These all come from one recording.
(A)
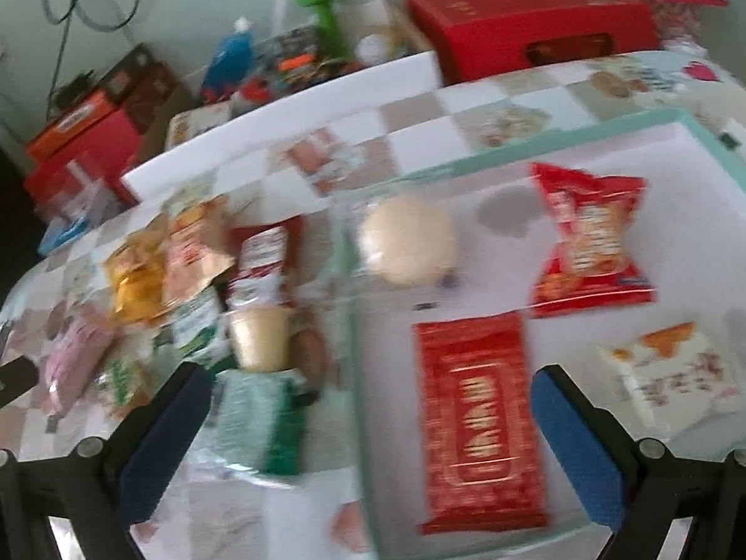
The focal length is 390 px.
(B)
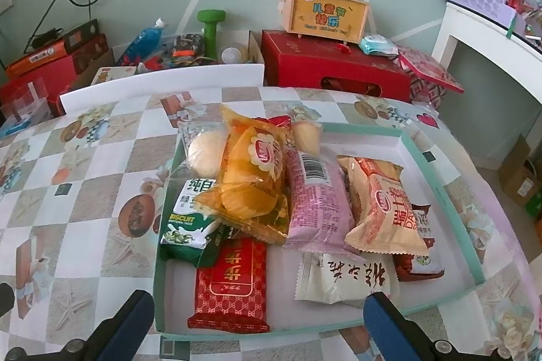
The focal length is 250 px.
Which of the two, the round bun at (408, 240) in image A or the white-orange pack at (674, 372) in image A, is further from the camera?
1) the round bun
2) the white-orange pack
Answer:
1
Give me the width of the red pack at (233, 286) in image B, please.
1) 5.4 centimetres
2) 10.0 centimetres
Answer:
1
